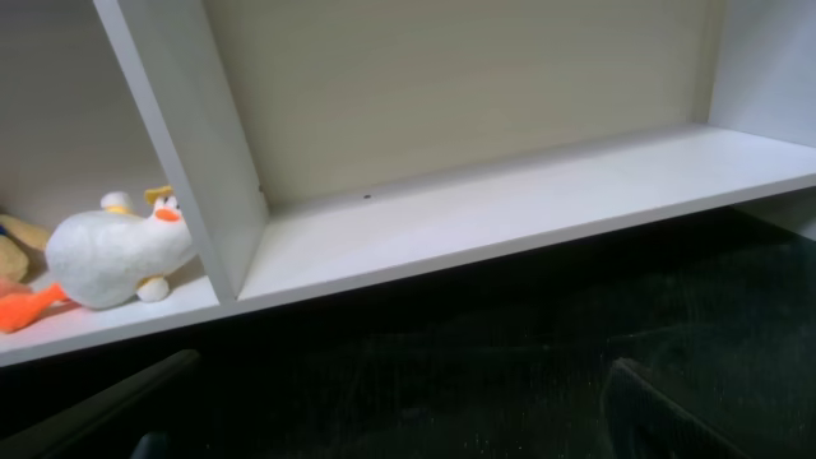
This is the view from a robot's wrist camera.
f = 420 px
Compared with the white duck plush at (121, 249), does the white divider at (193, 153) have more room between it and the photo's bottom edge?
yes
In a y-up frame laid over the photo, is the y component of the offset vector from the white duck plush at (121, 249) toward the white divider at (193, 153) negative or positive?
positive
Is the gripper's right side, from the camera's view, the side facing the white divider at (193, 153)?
no
